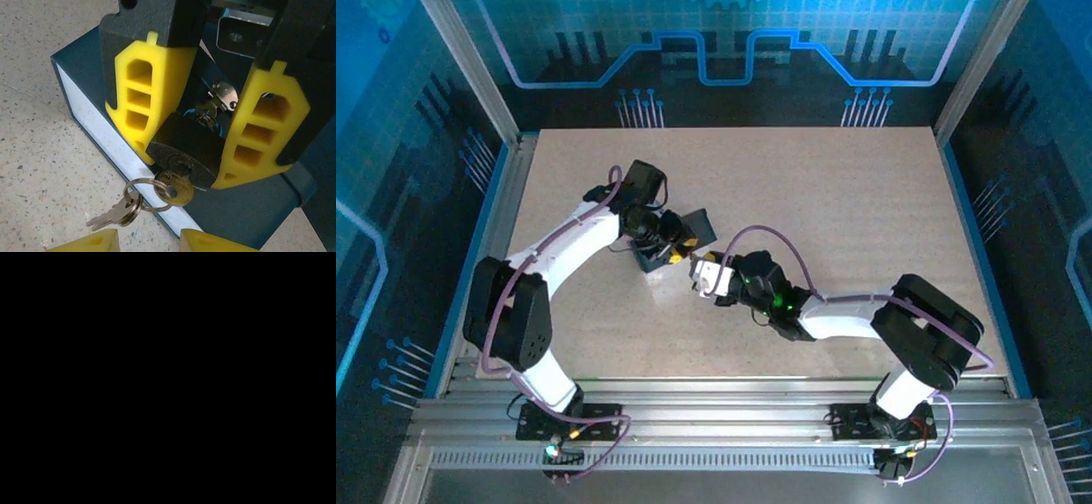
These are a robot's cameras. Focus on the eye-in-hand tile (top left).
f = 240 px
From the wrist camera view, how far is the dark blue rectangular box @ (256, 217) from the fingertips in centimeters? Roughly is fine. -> 9 centimeters
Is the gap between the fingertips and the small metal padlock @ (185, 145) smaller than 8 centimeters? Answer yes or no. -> yes
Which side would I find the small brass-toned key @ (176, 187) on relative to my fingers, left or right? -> right
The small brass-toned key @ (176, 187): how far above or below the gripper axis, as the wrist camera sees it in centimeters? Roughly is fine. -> up by 1 centimeter
